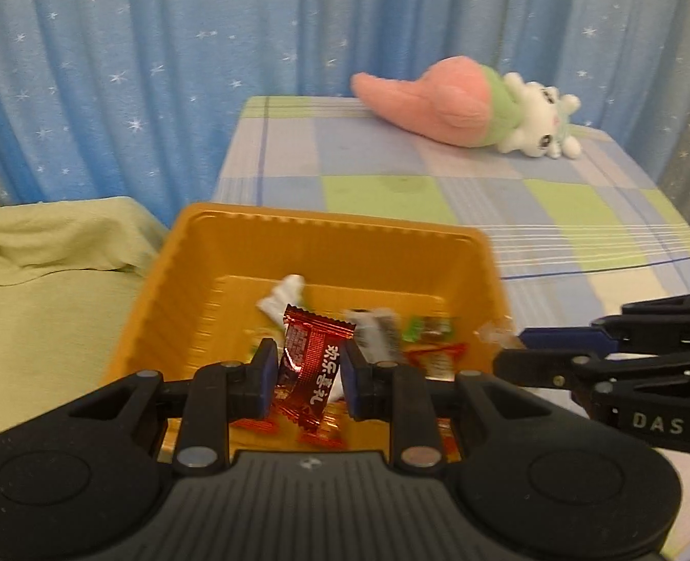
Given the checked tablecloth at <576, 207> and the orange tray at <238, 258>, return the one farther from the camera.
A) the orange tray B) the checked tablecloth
B) the checked tablecloth

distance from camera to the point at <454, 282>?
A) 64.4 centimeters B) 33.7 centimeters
B) 33.7 centimeters

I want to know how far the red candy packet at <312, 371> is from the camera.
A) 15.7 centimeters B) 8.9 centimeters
A) 15.7 centimeters

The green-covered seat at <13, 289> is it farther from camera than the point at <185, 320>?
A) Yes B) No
A) Yes

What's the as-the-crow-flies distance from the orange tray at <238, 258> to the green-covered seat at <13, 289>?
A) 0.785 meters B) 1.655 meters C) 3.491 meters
A) 0.785 meters

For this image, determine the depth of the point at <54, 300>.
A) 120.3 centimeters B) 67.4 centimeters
B) 67.4 centimeters

